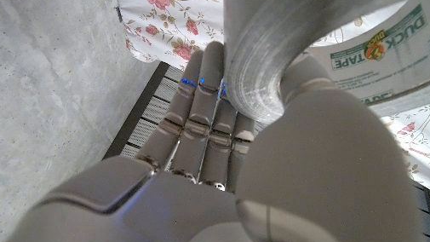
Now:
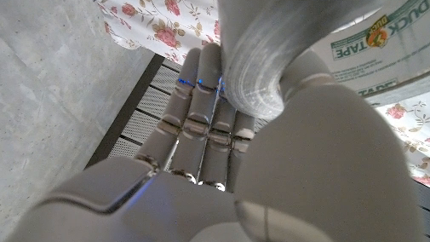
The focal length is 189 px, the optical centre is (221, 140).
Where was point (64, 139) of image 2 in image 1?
[80, 144]
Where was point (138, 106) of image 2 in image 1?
[143, 114]
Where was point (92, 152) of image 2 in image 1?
[101, 158]
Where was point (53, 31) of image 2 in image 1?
[80, 47]
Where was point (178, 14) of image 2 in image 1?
[196, 33]
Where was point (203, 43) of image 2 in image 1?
hidden
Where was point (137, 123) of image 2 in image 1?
[142, 130]
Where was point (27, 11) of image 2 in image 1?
[64, 31]
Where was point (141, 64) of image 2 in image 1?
[146, 76]
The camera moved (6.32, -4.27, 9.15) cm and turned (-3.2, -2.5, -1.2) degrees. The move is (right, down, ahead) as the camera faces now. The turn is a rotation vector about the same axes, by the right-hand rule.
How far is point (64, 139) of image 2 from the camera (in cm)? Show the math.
Same point in image 1: (80, 144)
Lens distortion: small
Without the rotation = (80, 144) rotated by (3.2, 2.5, 1.2) degrees = (92, 131)
Shift in x = 92 − 64 = 28 px
Pixels from centre = 92 − 221 = -129 px
Depth = (focal length × move right − pixels from centre × move ahead) / shift = (189 × 6.32 − (-129) × 9.15) / 28 = (1194.48 − (-1180.35)) / 28 = 2374.83 / 28 = 84.8 cm
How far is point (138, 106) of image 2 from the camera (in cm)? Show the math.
Same point in image 1: (143, 114)
Lens distortion: small
Without the rotation = (143, 114) rotated by (3.2, 2.5, 1.2) degrees = (152, 102)
Shift in x = 152 − 138 = 14 px
Pixels from centre = 152 − 221 = -69 px
Depth = (focal length × move right − pixels from centre × move ahead) / shift = (189 × 6.32 − (-69) × 9.15) / 14 = (1194.48 − (-631.35)) / 14 = 1825.83 / 14 = 130.4 cm
